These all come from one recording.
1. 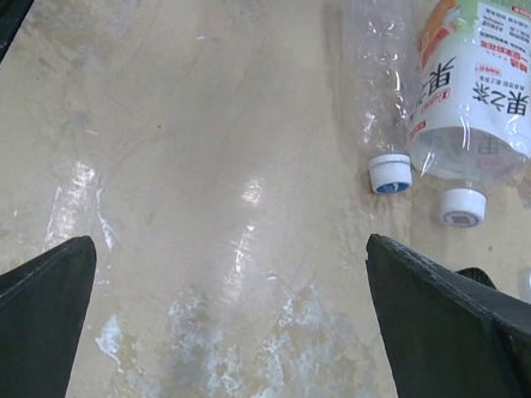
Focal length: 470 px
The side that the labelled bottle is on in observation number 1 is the right.
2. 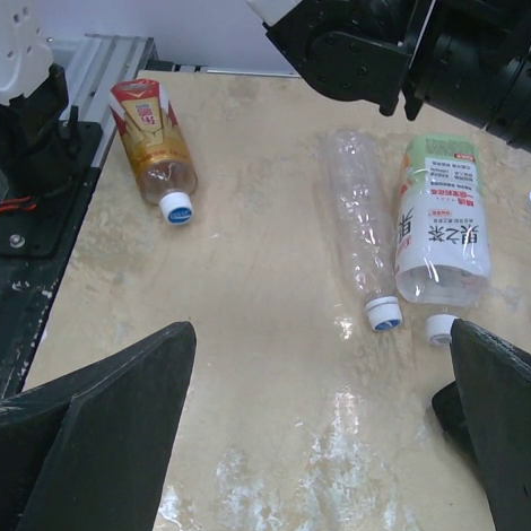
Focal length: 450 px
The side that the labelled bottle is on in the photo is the left.
